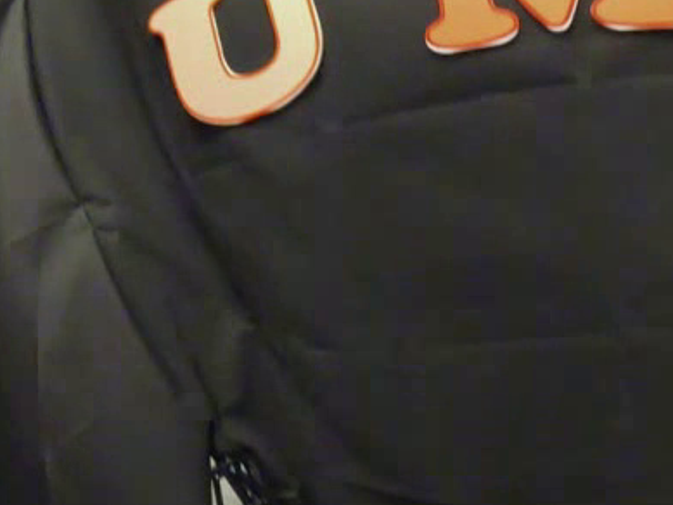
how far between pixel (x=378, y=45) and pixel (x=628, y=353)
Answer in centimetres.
about 61.8 centimeters
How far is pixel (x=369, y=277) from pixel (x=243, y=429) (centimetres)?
about 42.8 centimeters
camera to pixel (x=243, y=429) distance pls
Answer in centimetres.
about 99.0 centimeters
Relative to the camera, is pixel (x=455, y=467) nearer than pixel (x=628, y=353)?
no
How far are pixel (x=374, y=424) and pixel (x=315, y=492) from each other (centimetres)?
about 24.0 centimeters
